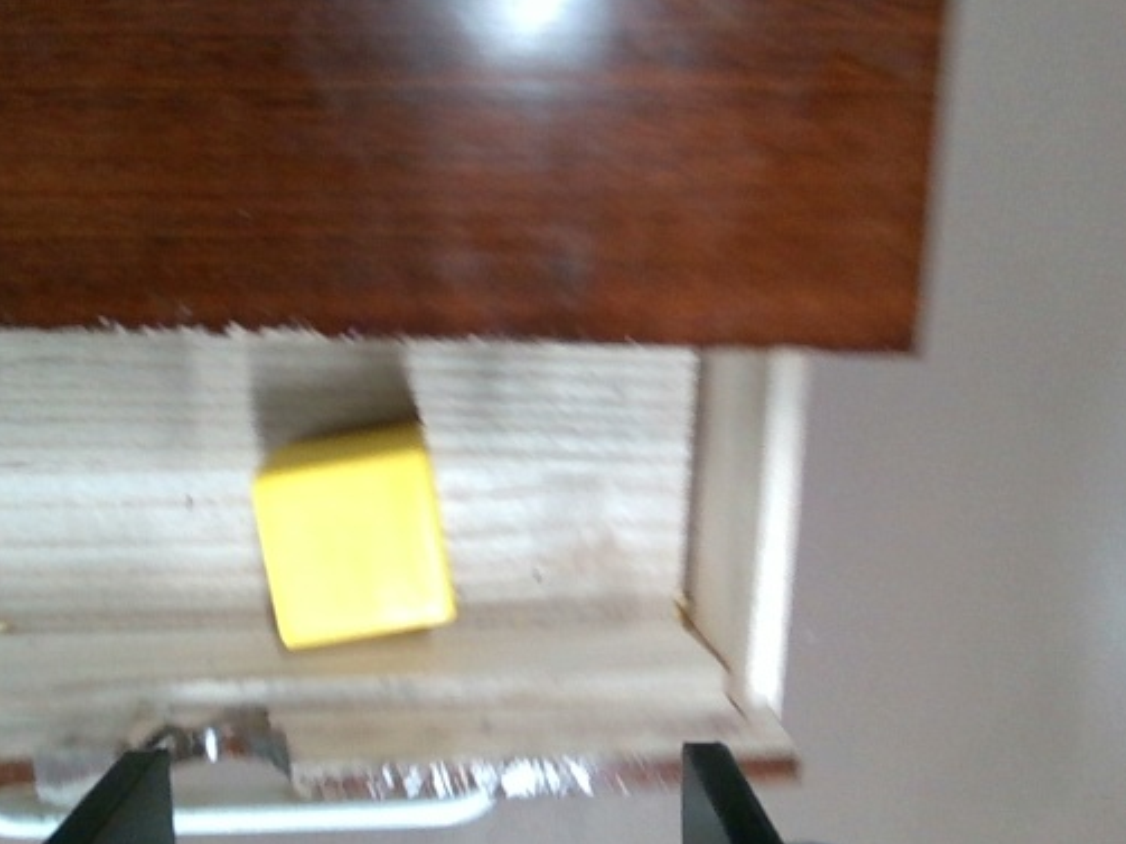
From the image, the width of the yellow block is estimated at 5.4cm.
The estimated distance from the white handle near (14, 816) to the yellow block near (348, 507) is 13.7cm.
